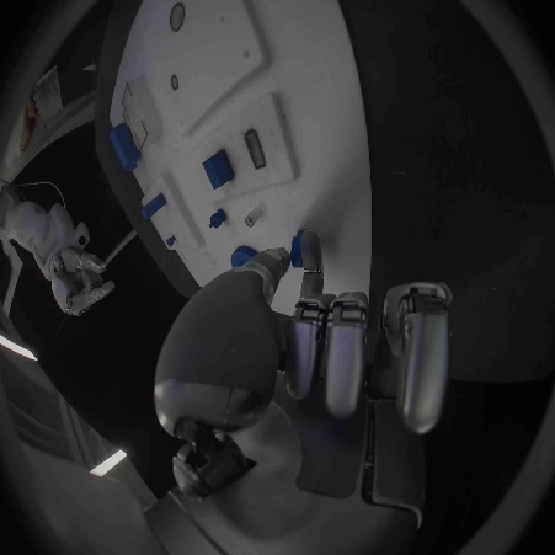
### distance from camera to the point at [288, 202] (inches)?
5.4 in.

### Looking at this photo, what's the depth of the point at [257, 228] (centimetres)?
Its depth is about 17.3 cm.

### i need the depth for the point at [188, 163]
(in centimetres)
Roughly 15.0 cm.

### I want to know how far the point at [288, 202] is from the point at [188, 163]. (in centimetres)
About 11.6 cm.

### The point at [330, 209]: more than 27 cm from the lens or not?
No.

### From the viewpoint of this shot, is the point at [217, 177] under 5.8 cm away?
No.

